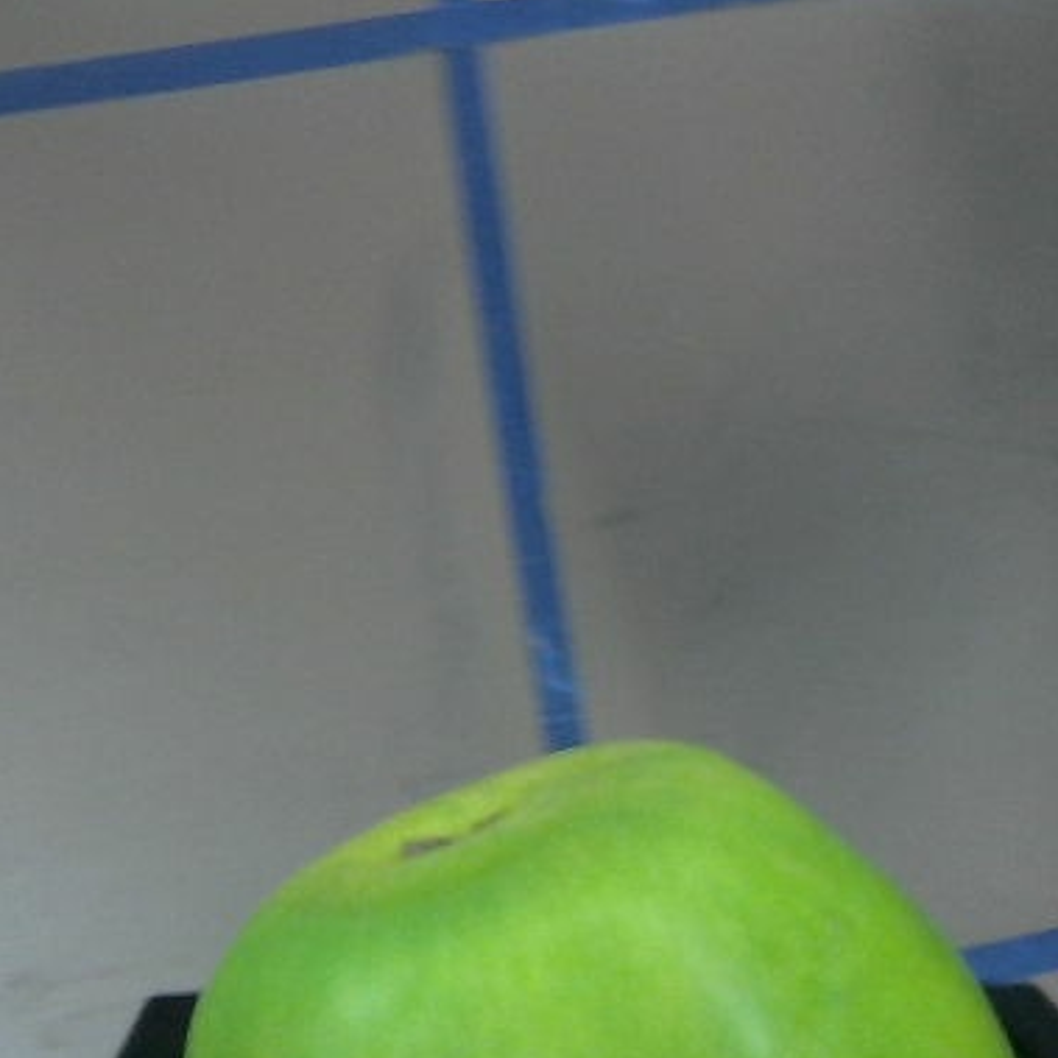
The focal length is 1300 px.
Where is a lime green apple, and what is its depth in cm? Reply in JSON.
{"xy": [604, 986], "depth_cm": 12.6}
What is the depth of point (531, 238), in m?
0.296
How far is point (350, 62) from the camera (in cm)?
29.3
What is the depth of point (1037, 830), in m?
0.306
